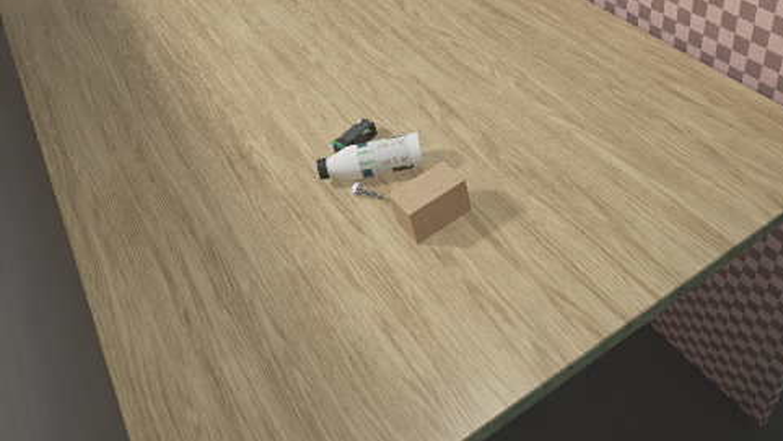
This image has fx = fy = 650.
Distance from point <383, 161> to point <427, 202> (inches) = 5
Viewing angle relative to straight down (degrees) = 44
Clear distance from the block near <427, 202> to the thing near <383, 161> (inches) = 2
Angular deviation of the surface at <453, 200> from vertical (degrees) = 0
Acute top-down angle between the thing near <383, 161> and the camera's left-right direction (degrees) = 4
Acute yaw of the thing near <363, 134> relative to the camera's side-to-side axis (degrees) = 45
